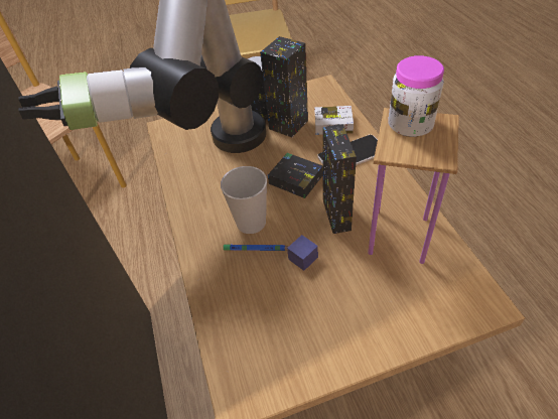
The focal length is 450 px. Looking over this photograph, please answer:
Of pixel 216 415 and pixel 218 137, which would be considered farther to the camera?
pixel 218 137

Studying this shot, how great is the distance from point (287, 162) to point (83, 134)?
196.9 cm

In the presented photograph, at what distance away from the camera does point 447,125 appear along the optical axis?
691 mm

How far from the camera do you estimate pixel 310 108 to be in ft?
3.757

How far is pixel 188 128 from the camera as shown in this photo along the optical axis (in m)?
0.719

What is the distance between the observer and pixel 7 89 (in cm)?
93.3

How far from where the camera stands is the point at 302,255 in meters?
0.803

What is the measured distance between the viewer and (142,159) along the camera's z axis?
2373 mm

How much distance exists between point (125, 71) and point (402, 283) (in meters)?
0.573

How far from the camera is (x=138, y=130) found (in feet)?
8.341

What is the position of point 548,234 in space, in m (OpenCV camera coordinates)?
(1.116, 0.102, 1.868)

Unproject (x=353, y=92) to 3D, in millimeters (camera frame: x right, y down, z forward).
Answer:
(433, -685, 2629)

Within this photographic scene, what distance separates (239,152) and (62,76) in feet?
1.436

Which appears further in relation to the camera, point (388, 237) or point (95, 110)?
point (388, 237)

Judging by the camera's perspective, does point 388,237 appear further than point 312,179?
No

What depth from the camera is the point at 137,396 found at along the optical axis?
121.2 centimetres

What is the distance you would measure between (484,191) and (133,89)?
70.64 inches

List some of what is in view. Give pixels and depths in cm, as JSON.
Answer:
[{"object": "box", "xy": [338, 177], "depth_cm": 76.1}, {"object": "block", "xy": [302, 252], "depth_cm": 80.7}]
